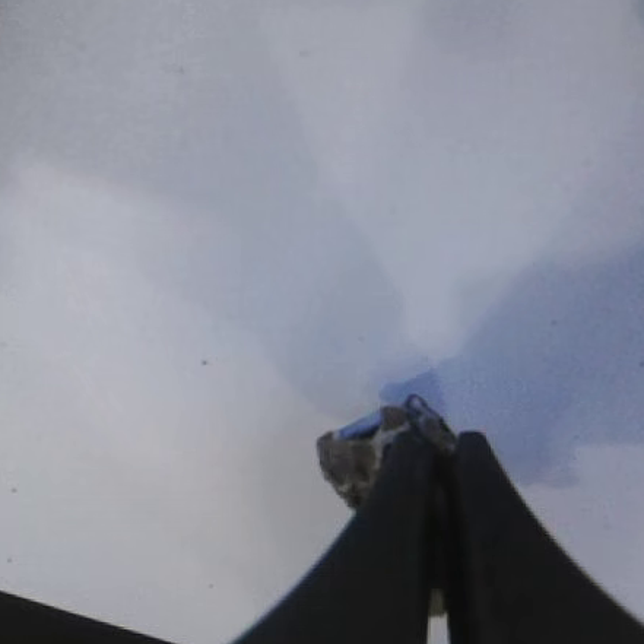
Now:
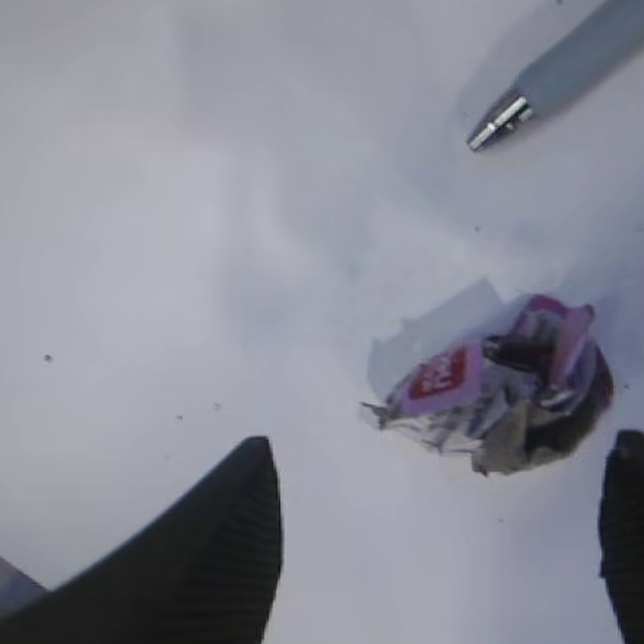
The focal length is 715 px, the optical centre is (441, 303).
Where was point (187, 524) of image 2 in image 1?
on the gripper
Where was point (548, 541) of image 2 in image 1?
[60, 197]
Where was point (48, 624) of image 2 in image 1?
on the gripper
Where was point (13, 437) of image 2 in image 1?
out of view
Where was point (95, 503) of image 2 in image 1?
out of view
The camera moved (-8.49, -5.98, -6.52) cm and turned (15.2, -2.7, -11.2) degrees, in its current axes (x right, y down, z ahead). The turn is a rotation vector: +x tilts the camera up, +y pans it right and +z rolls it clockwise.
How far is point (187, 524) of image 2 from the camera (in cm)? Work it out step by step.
In image 1: it moves with the camera, so can't triangulate
Depth by eye ≈ 8.8 cm
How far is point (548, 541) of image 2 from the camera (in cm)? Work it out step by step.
In image 1: (60, 197)
Lens distortion: small
Without the rotation = (60, 197) rotated by (-15.2, 2.7, 11.2) degrees = (116, 321)
Disparity in x = 116 - 548 = -432 px
Pixels from centre = 116 - 441 = -325 px
Depth = (focal length × move right - pixels from centre × move ahead) / disparity = (715 × (-8.49) - (-325) × (-6.52)) / (-432) = (-6070.35 - 2119) / (-432) = -8189.35 / (-432) = 19.0 cm
